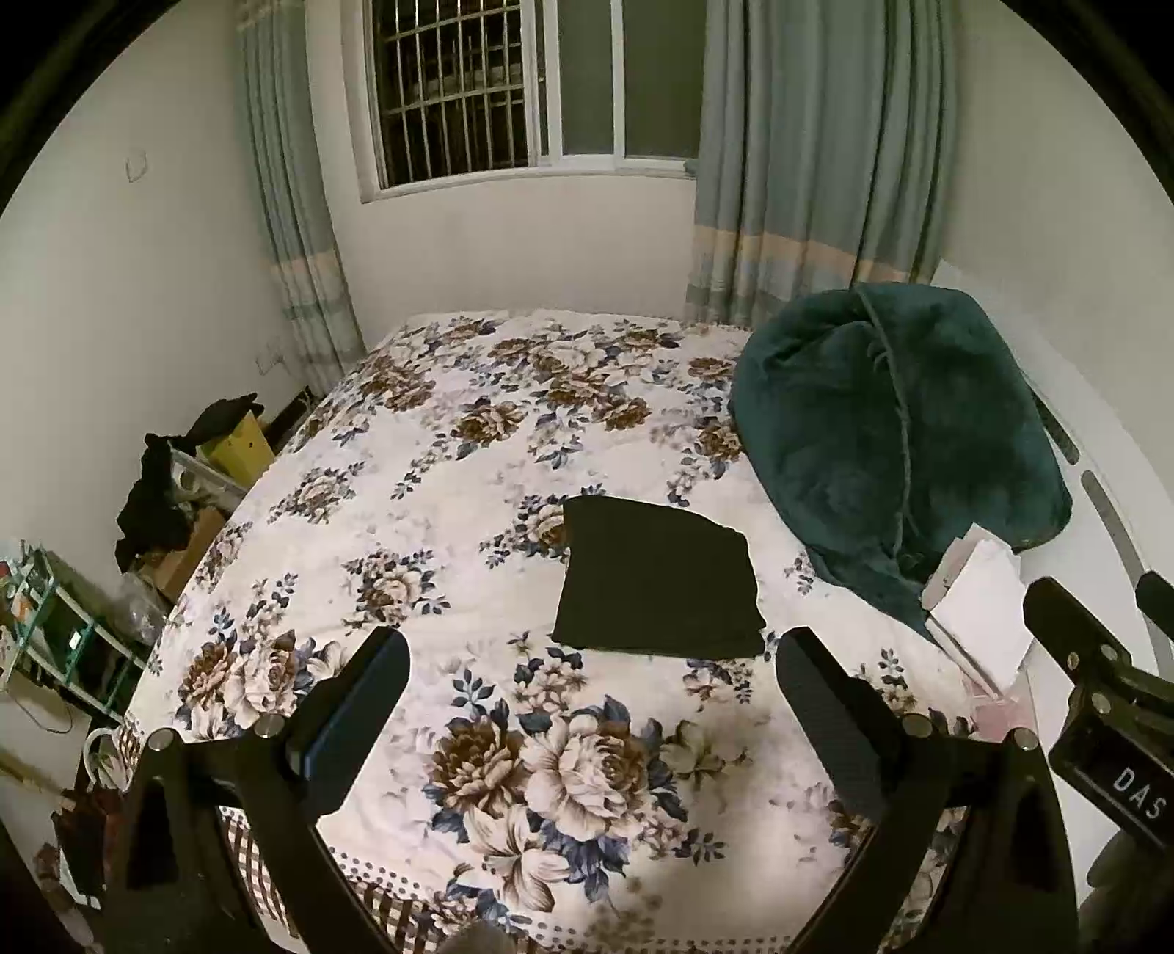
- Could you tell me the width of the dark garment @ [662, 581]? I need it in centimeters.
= 31.7
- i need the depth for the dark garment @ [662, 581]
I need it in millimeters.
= 720
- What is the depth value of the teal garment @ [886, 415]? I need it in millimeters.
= 757
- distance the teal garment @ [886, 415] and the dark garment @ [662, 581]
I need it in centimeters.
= 57.1
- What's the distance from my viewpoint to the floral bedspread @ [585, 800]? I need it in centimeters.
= 54.0
